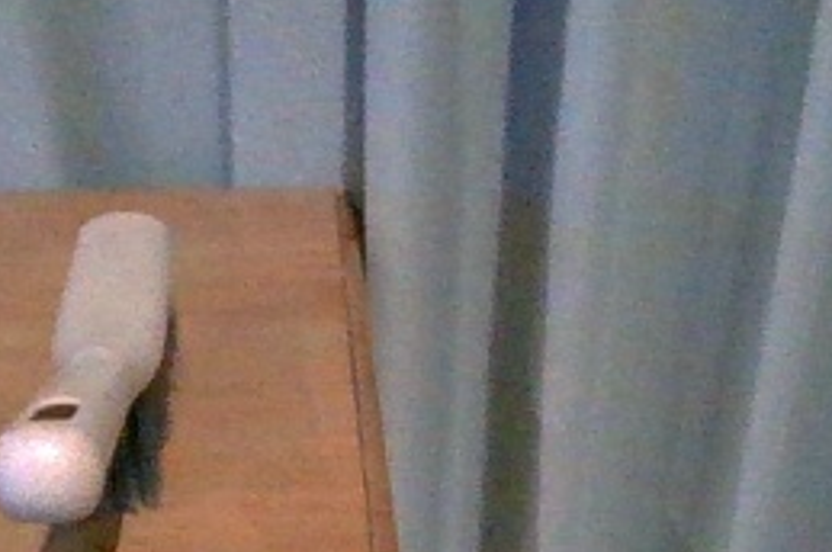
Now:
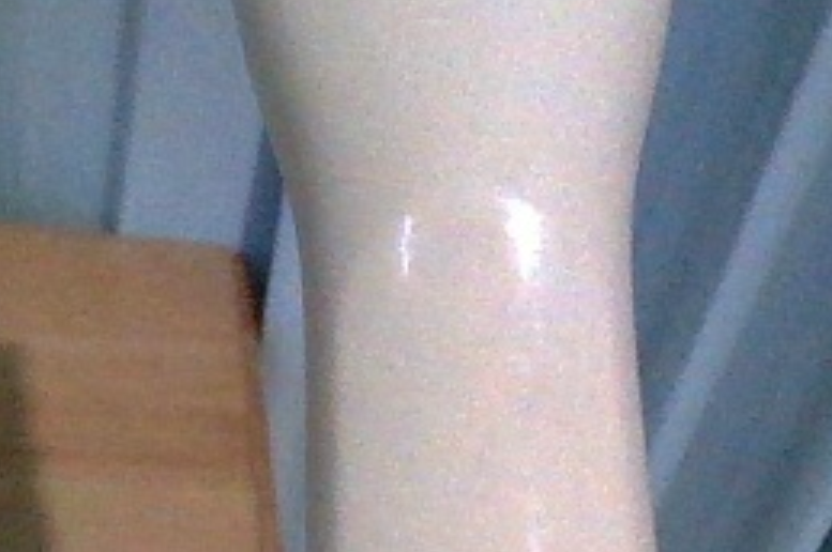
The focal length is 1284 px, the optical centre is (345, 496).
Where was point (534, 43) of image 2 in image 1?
out of view
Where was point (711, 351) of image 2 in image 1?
[816, 236]
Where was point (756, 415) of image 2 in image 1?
out of view
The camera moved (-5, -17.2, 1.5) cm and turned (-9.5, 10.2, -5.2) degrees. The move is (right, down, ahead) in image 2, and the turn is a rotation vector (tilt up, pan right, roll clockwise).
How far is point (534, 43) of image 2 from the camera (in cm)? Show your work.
Same point in image 1: out of view, so can't triangulate
Depth ≈ 8.6 cm
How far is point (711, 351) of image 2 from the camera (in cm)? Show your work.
Same point in image 1: (816, 236)
Lens distortion: small
Corrected for the turn = (816, 236) rotated by (9.5, -10.2, 5.2) degrees = (616, 58)
Parallax in y = 58 − 351 = -293 px
Pixels from centre = 58 − 496 = -438 px
Depth = (focal length × move down − pixels from centre × move ahead) / parallax = (1284 × (-17.2) − (-438) × 1.5) / (-293) = (-22084.8 − (-657)) / (-293) = -21427.8 / (-293) = 73.1 cm
